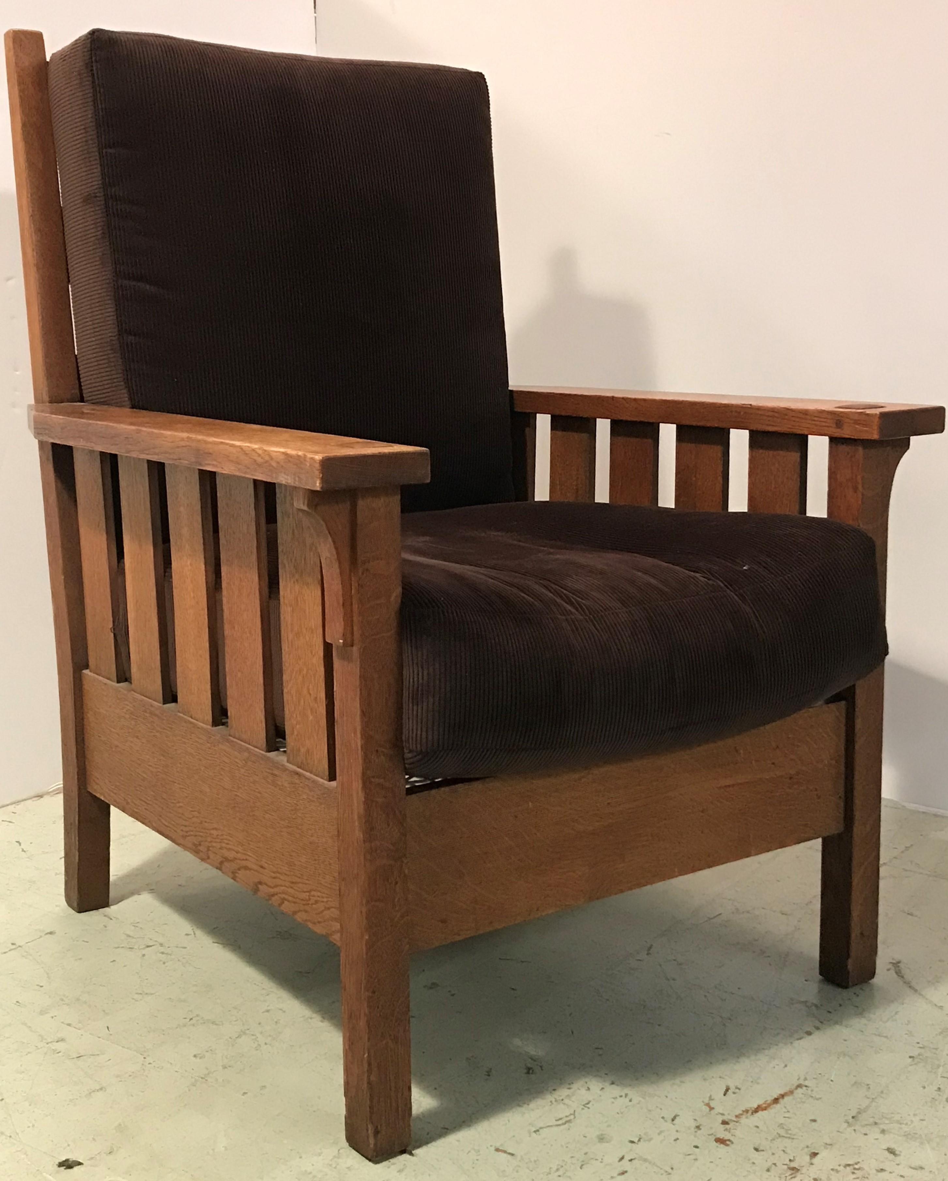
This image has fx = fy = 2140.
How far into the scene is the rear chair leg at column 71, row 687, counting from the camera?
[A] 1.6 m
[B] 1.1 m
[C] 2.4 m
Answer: C
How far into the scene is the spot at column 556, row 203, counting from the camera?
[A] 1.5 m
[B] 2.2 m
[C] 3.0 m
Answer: C
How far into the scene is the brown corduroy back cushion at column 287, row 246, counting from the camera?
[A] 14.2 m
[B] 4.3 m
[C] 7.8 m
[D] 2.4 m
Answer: D
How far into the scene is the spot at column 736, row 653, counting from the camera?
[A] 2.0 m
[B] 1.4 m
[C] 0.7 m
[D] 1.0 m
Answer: A
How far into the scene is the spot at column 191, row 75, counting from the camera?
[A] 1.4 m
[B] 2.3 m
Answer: B
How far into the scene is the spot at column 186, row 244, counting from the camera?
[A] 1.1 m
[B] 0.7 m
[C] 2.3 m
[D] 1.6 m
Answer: C
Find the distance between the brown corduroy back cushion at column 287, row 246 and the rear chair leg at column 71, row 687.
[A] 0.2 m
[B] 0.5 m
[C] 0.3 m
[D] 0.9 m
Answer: B
